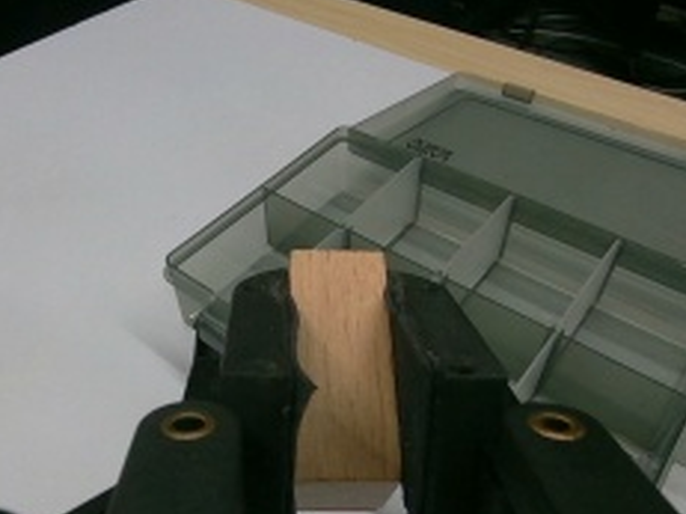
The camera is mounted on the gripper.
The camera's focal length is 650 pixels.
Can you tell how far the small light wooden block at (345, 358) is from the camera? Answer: About 83 millimeters
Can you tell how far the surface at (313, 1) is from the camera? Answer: About 596 millimeters
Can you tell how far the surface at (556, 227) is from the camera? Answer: About 297 millimeters
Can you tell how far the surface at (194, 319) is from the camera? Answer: About 284 millimeters
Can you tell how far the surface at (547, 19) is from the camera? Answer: About 1970 millimeters
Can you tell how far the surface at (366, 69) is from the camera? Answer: About 469 millimeters
